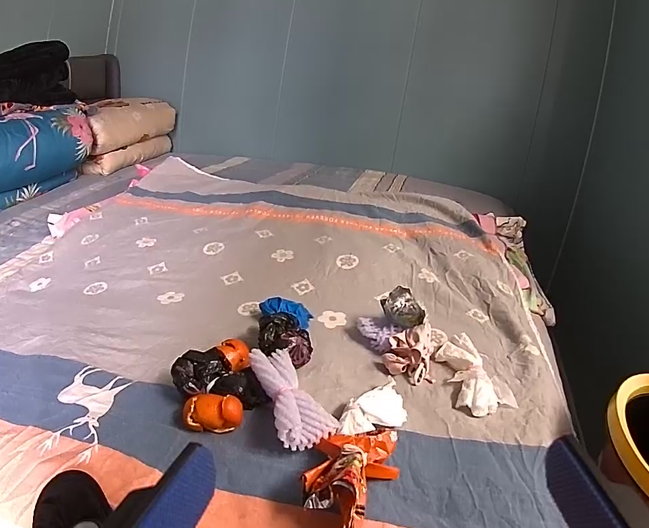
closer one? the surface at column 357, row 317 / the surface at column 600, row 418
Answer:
the surface at column 357, row 317
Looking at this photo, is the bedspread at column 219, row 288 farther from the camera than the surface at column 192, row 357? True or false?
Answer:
true
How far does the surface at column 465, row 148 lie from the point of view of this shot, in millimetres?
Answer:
1770 mm
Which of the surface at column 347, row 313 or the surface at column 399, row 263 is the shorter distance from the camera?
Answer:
the surface at column 347, row 313
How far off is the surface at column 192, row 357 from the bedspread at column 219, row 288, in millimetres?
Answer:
276 mm
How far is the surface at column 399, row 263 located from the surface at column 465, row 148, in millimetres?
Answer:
1195 mm
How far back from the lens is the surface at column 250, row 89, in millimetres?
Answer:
1989 mm
